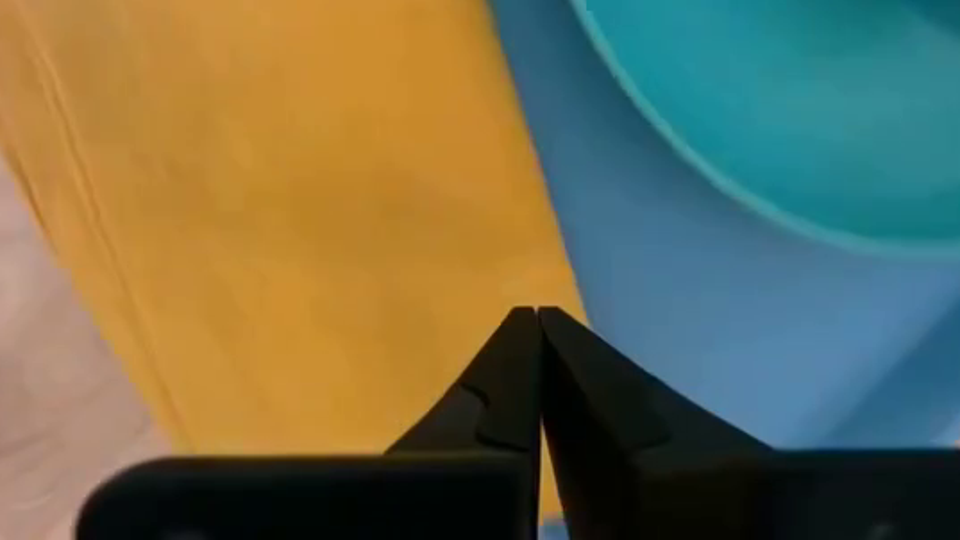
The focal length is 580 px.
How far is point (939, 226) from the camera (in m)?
0.182
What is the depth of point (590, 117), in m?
0.171
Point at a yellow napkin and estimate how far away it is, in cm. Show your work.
Pixel: (227, 58)
Endpoints: (33, 206), (502, 60)
Size in the image = sqrt((502 - 33)^2 + (206 - 60)^2) = 491 px
Real size ≈ 12.8 cm
Depth = focal length * real size / size in the image = 580 * 12.8 / 491 = 15.1 cm
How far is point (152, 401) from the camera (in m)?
0.161
